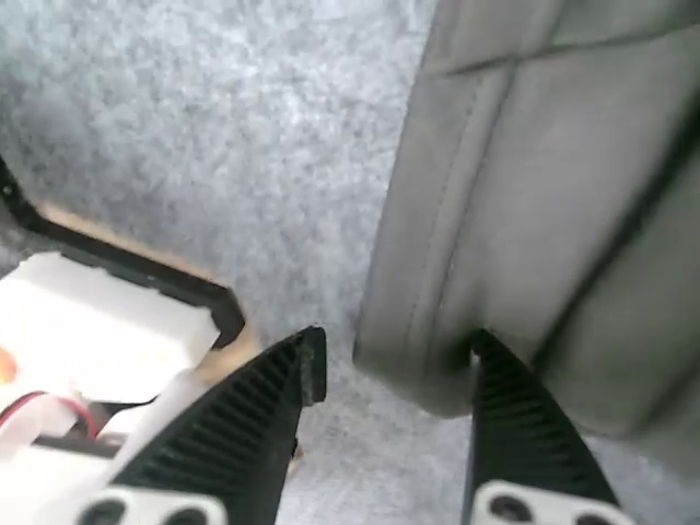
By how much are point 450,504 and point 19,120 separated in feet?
0.56

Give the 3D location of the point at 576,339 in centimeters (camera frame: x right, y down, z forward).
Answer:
(5.3, 1.9, 12.0)

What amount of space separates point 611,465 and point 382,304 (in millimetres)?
83

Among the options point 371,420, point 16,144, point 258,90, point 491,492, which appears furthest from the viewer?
point 371,420

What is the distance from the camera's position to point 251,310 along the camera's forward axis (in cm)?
13.8

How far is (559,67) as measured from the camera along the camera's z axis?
0.09 meters

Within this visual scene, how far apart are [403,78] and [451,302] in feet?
0.18

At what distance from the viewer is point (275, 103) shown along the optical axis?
104mm

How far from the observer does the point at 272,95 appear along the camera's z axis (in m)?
0.10

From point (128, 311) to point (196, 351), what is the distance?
2.0cm

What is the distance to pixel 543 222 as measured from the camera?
10.6 cm

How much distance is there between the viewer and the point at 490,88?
93 mm

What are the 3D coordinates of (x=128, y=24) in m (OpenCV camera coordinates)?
(-0.048, -0.049, 0.102)

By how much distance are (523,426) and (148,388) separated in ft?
0.34

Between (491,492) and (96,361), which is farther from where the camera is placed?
(96,361)

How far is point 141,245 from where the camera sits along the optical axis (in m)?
0.13

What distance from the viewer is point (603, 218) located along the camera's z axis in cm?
10.2

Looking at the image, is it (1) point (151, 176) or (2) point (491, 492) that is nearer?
(2) point (491, 492)

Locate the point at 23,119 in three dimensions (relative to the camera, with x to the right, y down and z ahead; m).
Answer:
(-0.082, -0.035, 0.120)

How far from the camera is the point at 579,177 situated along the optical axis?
9.9cm

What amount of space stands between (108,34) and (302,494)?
0.526ft

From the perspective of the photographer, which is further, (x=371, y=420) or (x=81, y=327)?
(x=371, y=420)

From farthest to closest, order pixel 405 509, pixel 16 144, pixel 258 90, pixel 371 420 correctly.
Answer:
pixel 405 509 → pixel 371 420 → pixel 16 144 → pixel 258 90
